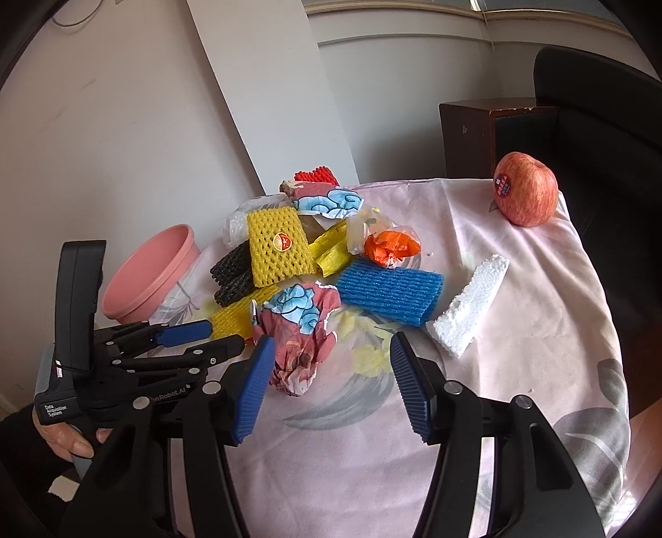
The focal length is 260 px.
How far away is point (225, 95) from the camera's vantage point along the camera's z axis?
1.577ft

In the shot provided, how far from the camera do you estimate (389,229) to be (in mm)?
213

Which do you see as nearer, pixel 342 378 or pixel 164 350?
pixel 342 378

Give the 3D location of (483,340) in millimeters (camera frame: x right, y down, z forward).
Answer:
(110, 49, 158)

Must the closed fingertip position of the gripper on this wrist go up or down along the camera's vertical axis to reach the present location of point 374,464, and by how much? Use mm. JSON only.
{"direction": "down", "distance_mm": 78}

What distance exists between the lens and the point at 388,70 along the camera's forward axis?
0.74 metres

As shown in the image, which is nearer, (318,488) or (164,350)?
(318,488)

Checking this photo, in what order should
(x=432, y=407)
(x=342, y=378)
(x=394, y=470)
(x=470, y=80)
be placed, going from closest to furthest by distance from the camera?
1. (x=432, y=407)
2. (x=394, y=470)
3. (x=342, y=378)
4. (x=470, y=80)

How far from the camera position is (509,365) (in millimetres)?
137

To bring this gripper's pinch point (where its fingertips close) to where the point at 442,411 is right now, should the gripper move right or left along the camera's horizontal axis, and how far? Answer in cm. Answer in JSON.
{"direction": "right", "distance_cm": 3.5}

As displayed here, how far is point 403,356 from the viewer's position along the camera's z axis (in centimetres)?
10.1

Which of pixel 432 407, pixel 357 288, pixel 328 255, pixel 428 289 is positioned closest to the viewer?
pixel 432 407

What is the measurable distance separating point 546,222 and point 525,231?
37 millimetres

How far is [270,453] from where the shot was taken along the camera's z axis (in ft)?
0.46

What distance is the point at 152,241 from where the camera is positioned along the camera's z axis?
42.7 centimetres

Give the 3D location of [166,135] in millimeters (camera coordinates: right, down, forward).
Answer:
(-491, -409, 557)

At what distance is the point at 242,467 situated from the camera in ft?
0.43

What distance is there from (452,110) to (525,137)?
235 mm

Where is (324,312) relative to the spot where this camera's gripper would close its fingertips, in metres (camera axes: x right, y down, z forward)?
(-0.008, -0.005, 0.072)

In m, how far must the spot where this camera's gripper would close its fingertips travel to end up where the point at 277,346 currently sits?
0.05

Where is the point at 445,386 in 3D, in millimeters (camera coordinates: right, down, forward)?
(39, 39, 76)

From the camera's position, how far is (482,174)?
54.7cm

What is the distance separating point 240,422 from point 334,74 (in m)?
0.98

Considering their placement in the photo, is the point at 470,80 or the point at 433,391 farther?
the point at 470,80

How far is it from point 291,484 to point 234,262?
22.1 centimetres

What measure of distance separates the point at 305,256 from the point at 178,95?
0.70 m

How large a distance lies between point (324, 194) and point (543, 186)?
236 mm
